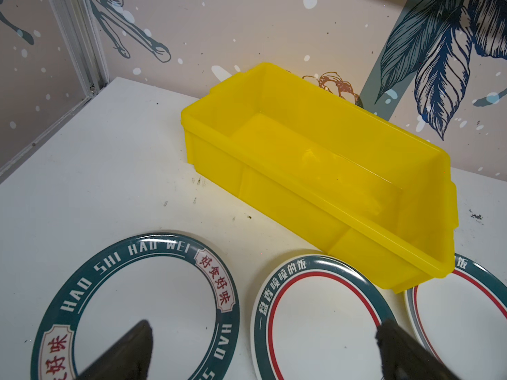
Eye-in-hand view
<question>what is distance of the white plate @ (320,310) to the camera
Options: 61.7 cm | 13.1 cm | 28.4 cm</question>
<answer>28.4 cm</answer>
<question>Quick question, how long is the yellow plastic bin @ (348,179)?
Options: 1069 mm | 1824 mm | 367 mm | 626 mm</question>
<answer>367 mm</answer>
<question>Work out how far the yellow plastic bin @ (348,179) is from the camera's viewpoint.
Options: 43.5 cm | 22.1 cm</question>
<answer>43.5 cm</answer>
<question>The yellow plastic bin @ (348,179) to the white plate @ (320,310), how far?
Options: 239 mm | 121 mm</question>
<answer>239 mm</answer>
